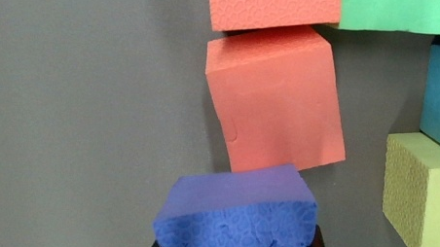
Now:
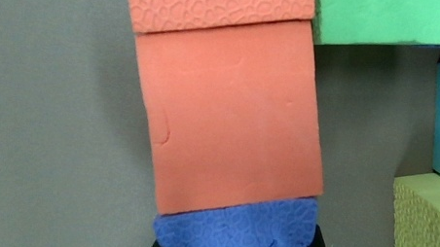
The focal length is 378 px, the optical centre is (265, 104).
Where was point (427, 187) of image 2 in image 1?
[413, 142]
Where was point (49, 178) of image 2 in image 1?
[120, 117]
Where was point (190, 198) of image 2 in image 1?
[237, 134]
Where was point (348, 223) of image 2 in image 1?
[348, 167]
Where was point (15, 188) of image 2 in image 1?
[94, 122]
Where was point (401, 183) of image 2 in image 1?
[393, 138]
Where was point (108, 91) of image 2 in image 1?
[169, 52]
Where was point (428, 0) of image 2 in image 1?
[421, 0]
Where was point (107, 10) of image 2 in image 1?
out of view
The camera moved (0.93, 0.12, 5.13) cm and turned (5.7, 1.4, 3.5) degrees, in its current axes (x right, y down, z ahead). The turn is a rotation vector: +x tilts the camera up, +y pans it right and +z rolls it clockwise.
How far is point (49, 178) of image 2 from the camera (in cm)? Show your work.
In image 1: (120, 117)
Lens distortion: small
Corrected for the turn = (120, 117) rotated by (-5.7, -1.4, -3.5) degrees = (110, 165)
Shift in x = 110 − 49 = 61 px
Pixels from centre = 110 − 265 = -155 px
Depth = (focal length × move right − pixels from centre × move ahead) / shift = (378 × 0.93 − (-155) × 5.13) / 61 = (351.54 − (-795.15)) / 61 = 1146.69 / 61 = 18.8 cm
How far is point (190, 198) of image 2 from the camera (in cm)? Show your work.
In image 1: (237, 134)
Lens distortion: small
Corrected for the turn = (237, 134) rotated by (-5.7, -1.4, -3.5) degrees = (230, 174)
Shift in x = 230 − 190 = 40 px
Pixels from centre = 230 − 265 = -35 px
Depth = (focal length × move right − pixels from centre × move ahead) / shift = (378 × 0.93 − (-35) × 5.13) / 40 = (351.54 − (-179.55)) / 40 = 531.09 / 40 = 13.3 cm
